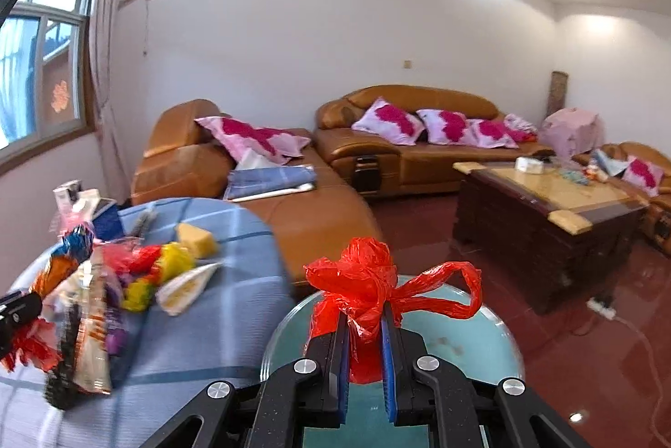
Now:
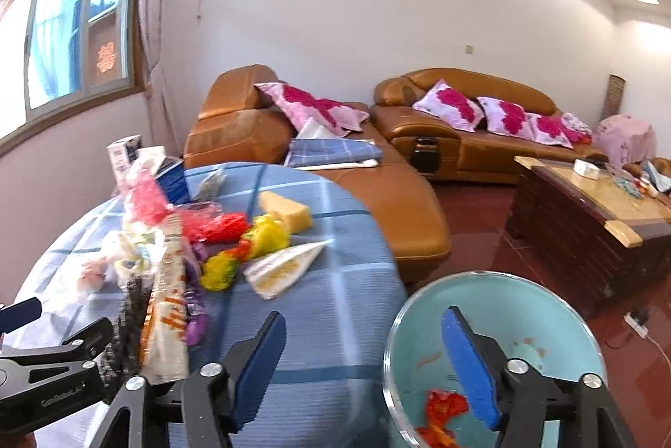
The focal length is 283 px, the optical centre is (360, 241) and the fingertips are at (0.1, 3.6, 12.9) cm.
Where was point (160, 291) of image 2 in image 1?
[88, 311]
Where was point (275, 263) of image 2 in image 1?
[178, 284]
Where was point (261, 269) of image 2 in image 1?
[167, 290]
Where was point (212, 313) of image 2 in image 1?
[132, 330]
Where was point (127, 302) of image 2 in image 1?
[67, 323]
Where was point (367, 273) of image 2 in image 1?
[256, 286]
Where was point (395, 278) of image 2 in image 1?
[282, 290]
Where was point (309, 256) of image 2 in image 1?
[205, 276]
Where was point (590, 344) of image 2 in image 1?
[507, 343]
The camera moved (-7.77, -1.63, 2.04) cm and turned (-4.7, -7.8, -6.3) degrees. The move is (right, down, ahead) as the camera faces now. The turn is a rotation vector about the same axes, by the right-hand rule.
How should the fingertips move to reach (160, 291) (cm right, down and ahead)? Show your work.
Same point in image 1: (88, 311)
Lens distortion: too large to triangulate
Depth by eye ≈ 17.9 cm
Right of the camera ≈ -15.8 cm
Down from the camera ≈ 4.0 cm
From the fingertips = (right, down, depth) - fingertips = (-15.8, 4.0, 17.9) - (0.1, 3.6, 12.9) = (-15.9, 0.4, 5.0) cm
Between the fingers? no
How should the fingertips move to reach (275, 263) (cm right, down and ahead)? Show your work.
Same point in image 1: (178, 284)
Lens distortion: too large to triangulate
Depth by eye ≈ 24.6 cm
Right of the camera ≈ -7.7 cm
Down from the camera ≈ 2.0 cm
From the fingertips = (right, down, depth) - fingertips = (-7.7, 2.0, 24.6) - (0.1, 3.6, 12.9) = (-7.8, -1.6, 11.7) cm
Between the fingers? no
